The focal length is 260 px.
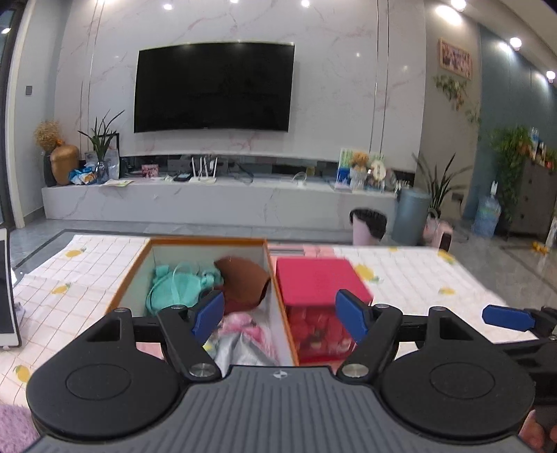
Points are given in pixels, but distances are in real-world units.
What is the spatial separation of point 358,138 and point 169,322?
6.808ft

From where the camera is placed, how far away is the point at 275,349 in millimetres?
313

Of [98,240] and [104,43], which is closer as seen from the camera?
[98,240]

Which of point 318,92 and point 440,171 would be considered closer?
point 318,92

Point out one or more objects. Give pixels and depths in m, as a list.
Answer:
- checked tablecloth [418,279]: 0.566 m
- open box [168,254]: 0.436 m
- red box [319,289]: 0.325 m
- teal garment [174,284]: 0.382 m

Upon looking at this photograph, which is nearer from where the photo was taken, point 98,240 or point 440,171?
point 98,240

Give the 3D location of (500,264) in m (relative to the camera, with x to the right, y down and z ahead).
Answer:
(1.785, 0.257, 1.516)

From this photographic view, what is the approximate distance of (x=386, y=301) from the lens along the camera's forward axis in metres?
0.49

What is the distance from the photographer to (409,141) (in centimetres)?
191.1

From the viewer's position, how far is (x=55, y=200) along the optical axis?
5.393ft

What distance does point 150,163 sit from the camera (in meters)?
1.88

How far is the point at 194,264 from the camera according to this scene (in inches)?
17.71

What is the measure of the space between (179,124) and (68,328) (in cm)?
171.1

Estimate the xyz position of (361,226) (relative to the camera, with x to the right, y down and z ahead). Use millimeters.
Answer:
(511, -35, 1549)

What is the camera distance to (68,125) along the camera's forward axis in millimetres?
1637

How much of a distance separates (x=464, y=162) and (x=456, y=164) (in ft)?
0.38

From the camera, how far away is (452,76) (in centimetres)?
167.3

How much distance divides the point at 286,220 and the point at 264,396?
1.80 m
